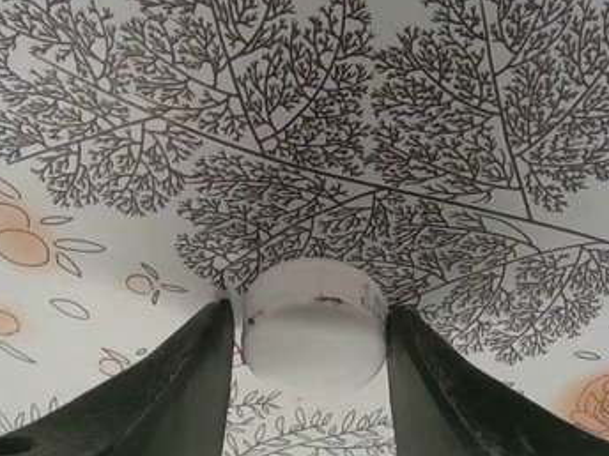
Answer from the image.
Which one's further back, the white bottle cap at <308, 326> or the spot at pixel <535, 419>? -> The white bottle cap at <308, 326>
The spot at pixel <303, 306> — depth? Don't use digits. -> One hundred thirty-three millimetres
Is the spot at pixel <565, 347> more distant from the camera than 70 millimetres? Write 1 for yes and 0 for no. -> 1
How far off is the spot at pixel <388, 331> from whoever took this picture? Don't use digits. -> One hundred thirty-nine millimetres
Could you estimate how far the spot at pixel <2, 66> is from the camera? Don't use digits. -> One hundred seventeen millimetres
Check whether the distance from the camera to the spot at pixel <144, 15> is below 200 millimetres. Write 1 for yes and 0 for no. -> 1
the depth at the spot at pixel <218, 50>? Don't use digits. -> One hundred fourteen millimetres
